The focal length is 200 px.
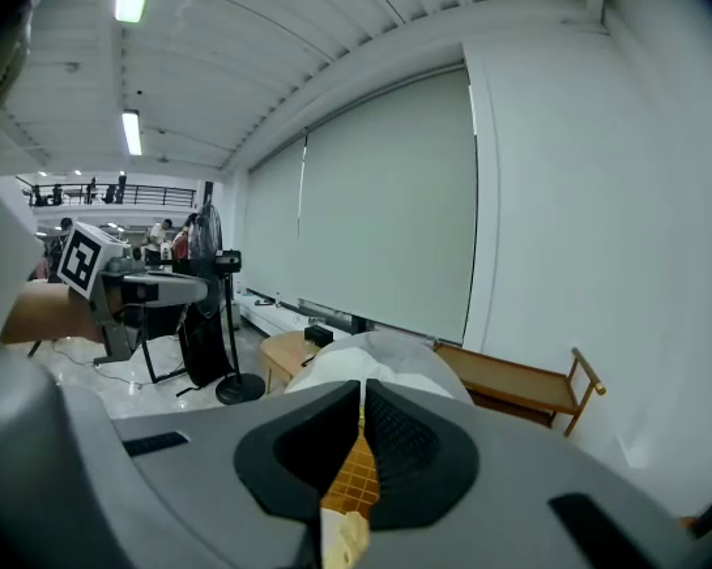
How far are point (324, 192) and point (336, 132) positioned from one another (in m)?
0.576

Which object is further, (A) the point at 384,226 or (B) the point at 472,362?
(A) the point at 384,226

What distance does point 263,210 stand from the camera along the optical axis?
251.4 cm

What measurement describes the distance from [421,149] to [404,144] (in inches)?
5.55

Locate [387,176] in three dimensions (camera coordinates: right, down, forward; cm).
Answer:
(21.0, -74.4, 125.0)

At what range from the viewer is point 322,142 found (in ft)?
5.419

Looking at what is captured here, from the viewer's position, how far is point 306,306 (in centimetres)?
204.9

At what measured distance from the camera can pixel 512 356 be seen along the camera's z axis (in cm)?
74.3

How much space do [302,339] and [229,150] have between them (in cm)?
323.9

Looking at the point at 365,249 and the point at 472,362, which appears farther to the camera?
the point at 365,249

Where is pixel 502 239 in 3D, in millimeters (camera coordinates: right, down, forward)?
(658, -204, 749)

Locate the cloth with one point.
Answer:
(340, 546)

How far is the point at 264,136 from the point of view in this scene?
1.974 metres

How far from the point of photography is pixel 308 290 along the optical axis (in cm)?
193.2

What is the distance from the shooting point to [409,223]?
118.7cm

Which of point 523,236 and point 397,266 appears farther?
point 397,266

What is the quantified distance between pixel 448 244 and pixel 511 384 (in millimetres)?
769

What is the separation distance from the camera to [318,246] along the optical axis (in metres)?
1.777
